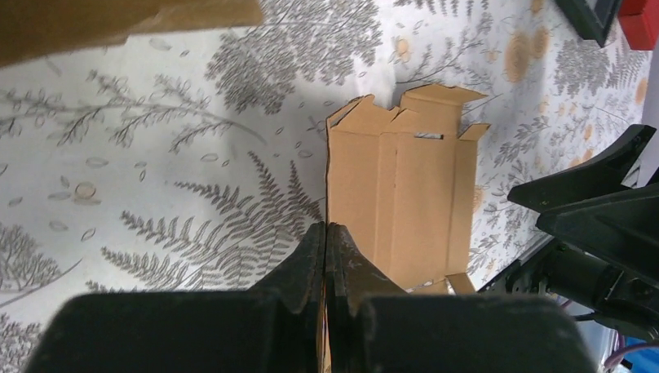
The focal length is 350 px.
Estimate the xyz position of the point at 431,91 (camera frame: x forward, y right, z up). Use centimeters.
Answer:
(26.0, 7.7, 7.1)

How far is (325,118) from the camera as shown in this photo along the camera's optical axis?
0.743 ft

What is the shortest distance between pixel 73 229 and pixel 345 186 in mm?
151

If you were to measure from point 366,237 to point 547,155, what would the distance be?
28.8 centimetres

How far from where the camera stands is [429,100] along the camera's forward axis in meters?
0.267

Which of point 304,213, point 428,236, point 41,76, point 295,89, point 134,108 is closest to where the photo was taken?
point 41,76

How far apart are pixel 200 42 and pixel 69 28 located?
2.71 inches

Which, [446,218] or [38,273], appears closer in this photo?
[38,273]

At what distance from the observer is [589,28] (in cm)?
36.1

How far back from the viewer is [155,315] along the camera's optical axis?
3.2cm

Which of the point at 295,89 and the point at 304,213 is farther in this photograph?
the point at 304,213

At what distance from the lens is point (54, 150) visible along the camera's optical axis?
15.4cm

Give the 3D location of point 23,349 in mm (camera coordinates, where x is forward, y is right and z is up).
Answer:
(164, -142, -76)

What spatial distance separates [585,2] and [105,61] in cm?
41.6

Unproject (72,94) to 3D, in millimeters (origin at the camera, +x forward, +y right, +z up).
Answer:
(153, -111, 40)

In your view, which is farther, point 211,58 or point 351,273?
point 211,58

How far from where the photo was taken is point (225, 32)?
0.182 metres

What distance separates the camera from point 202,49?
177mm

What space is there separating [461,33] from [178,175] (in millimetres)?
239

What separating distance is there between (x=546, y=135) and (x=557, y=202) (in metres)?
0.127

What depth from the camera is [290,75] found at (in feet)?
0.678

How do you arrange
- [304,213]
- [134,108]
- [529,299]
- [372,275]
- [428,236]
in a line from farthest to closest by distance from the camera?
[428,236]
[304,213]
[134,108]
[372,275]
[529,299]

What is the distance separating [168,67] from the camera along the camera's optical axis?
171 millimetres
